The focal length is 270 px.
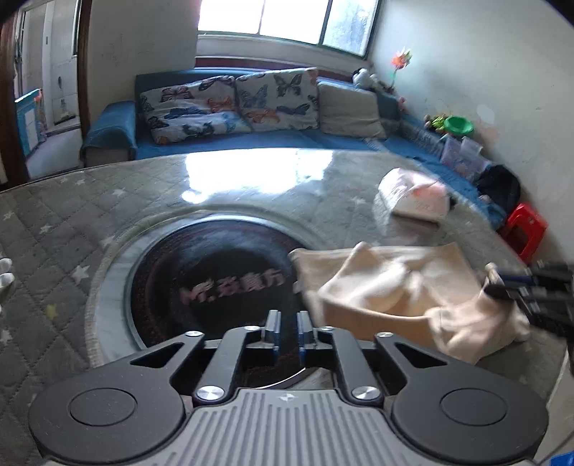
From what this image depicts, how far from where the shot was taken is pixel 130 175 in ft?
1.32

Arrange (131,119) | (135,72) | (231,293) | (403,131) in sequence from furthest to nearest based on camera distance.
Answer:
(403,131) > (135,72) > (131,119) > (231,293)

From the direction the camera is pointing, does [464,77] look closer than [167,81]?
No

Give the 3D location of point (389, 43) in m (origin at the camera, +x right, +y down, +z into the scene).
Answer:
(1.134, -2.347, 2.143)

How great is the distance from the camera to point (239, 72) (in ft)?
4.93

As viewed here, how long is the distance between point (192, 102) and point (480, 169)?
2083 mm

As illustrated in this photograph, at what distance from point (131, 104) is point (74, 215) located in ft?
4.51

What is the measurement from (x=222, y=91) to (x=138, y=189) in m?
1.43

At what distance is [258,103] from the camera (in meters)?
1.59

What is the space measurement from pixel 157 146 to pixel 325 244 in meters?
1.25

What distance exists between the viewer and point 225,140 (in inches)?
54.12

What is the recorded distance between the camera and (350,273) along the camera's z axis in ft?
0.96

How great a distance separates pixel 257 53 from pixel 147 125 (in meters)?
1.42

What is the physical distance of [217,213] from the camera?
0.36m

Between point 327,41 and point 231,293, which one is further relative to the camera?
point 327,41

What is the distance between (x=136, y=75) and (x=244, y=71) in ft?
2.48

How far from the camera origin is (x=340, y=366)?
7.5 cm

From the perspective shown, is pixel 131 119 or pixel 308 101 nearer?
pixel 131 119

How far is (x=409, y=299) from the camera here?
28.1 cm

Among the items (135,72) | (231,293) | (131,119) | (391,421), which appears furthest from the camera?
(135,72)

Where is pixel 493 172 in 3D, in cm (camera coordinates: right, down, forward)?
(156.3, -61.5, 152.5)

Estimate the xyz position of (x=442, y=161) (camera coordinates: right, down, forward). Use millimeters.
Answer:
(1273, -755, 1853)

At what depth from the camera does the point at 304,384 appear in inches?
8.33
